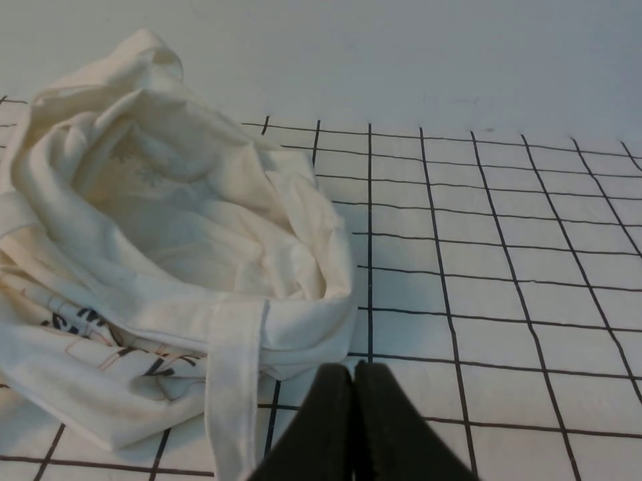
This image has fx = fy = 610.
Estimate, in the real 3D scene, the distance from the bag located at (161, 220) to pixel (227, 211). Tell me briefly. 0.042 m or so.
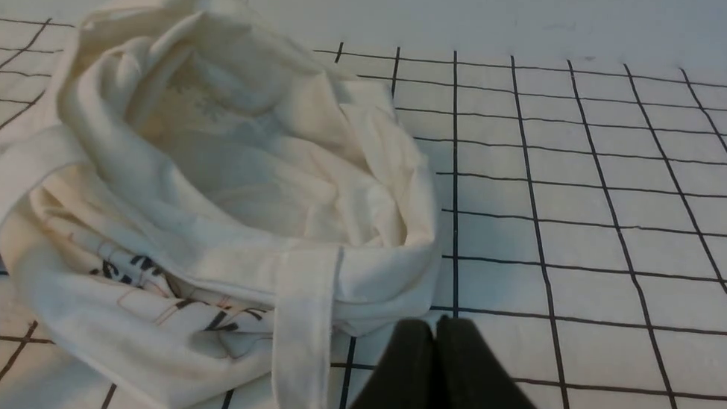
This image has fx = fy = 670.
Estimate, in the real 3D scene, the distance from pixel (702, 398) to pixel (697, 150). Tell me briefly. 0.224 m or so.
